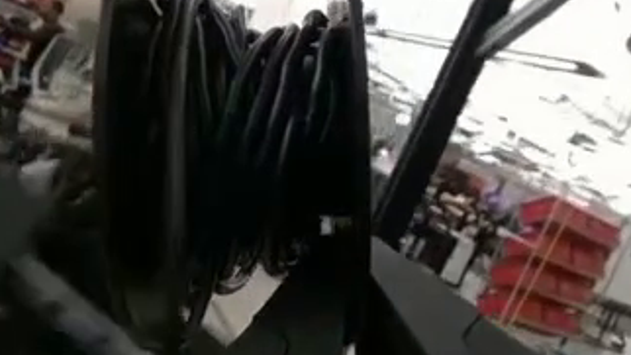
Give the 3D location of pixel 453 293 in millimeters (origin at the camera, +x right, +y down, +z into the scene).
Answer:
(17, 15, 82)

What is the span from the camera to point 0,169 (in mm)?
220

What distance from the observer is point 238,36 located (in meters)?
0.104

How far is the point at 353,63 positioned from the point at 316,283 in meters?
0.033

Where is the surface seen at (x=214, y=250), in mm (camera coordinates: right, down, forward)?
(-16, 12, 101)

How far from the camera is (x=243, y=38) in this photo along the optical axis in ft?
0.343

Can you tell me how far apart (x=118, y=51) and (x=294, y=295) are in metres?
0.045

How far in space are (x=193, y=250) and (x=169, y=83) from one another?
0.027 m

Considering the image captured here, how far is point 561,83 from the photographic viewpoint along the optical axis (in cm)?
443.6

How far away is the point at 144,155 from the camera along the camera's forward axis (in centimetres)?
9.8

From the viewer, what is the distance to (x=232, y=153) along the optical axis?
3.95 inches

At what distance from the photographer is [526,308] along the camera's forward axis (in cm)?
490.6

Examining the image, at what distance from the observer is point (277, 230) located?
10.0 centimetres

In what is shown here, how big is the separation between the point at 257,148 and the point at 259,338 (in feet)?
0.123

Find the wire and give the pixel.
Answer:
(247, 134)
